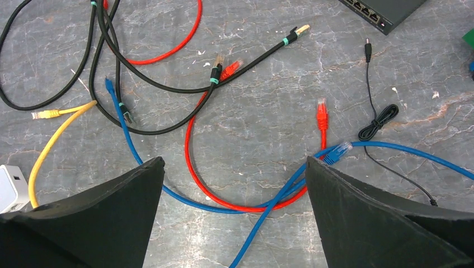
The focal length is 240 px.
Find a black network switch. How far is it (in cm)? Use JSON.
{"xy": [384, 12], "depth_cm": 31.9}
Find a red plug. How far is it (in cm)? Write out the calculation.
Location: (236, 65)
Endpoints: (220, 80), (241, 59)
Size in the image = sqrt((241 - 220)^2 + (80 - 59)^2) = 30 px
Physical size ≈ 4.5 cm
Depth = focal length * physical size / size in the image = 240 * 4.5 / 30 = 36.0 cm
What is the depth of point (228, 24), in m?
0.39
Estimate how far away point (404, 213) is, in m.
0.07
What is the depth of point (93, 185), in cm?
36.7
